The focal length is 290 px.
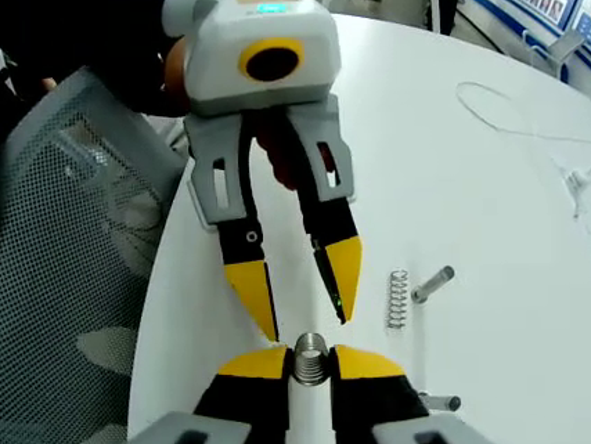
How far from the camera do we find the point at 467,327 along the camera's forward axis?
0.229m

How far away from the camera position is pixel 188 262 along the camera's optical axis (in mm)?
261

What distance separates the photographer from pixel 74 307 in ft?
0.618

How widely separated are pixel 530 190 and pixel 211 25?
44.0 cm

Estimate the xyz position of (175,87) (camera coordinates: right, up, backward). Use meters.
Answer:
(-0.080, 0.086, -0.164)

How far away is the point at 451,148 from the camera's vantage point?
352 mm

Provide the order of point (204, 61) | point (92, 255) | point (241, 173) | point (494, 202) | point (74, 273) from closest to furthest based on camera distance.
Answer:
point (204, 61) → point (241, 173) → point (74, 273) → point (92, 255) → point (494, 202)

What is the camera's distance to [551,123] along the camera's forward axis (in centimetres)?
42.7

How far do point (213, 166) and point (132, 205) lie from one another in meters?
0.171

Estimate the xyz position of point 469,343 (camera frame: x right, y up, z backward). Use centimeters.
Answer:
(16.1, -11.6, -22.1)

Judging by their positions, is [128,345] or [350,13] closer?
[128,345]

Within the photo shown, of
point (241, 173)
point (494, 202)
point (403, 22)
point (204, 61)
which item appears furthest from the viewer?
point (403, 22)

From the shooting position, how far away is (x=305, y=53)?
0.109 m

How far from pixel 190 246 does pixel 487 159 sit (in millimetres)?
400

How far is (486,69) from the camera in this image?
0.514m

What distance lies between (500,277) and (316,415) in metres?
0.232

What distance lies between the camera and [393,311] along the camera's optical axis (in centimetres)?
23.9

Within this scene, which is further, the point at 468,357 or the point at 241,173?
the point at 468,357

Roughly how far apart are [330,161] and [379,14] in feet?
10.670

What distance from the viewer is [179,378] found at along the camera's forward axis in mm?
206

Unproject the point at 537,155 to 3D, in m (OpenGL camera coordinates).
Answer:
(0.413, 0.110, -0.364)

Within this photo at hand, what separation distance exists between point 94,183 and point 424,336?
0.328 meters

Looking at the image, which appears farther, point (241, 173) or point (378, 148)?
point (378, 148)
